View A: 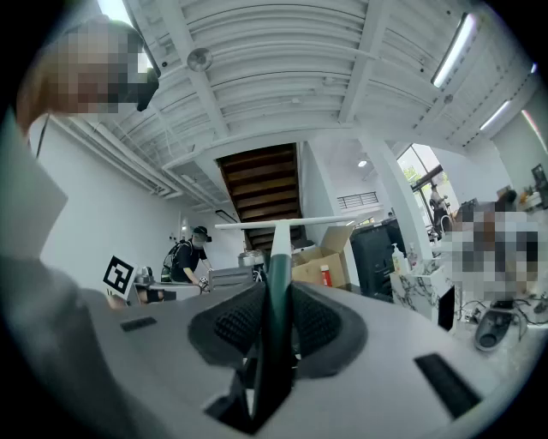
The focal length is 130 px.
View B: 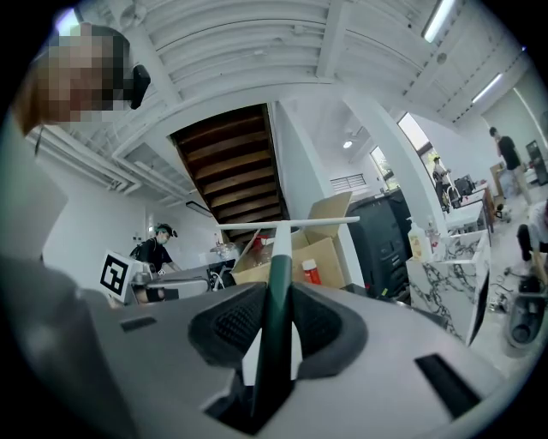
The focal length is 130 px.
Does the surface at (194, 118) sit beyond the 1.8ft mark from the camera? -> Yes.
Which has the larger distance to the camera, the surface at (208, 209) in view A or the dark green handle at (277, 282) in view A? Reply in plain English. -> The farther one is the surface at (208, 209) in view A.
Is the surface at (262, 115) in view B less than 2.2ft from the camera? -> No.
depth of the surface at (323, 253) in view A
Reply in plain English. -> About 4.7ft.
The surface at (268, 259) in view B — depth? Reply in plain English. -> Its depth is about 2.9ft.
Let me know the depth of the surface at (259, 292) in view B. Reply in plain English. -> Close to 0.3ft.
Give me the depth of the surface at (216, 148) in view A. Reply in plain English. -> It's 4.9ft away.
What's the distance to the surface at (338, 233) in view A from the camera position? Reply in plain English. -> Approximately 4.0ft.
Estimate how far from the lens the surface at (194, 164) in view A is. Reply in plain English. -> About 6.2ft from the camera.
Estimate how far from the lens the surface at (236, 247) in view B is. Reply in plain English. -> Estimated at 5.7ft.
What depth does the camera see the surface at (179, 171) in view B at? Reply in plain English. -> I'd say 5.5ft.
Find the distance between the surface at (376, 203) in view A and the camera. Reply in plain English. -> The surface at (376, 203) in view A sits about 16.4ft away.
